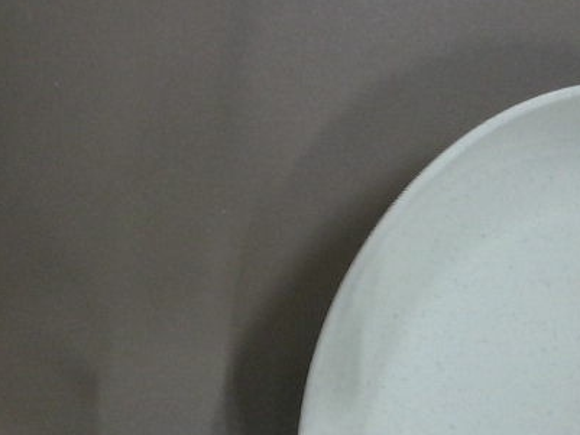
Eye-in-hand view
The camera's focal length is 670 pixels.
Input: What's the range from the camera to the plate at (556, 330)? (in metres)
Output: 0.211 metres
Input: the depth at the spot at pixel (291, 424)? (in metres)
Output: 0.190 metres
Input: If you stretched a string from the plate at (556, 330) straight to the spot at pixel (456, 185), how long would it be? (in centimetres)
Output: 6.1 centimetres
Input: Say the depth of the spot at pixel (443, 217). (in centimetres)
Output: 19.0 centimetres
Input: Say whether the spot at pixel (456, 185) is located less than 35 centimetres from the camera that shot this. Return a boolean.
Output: true
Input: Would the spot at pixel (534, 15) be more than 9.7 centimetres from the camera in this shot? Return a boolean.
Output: true
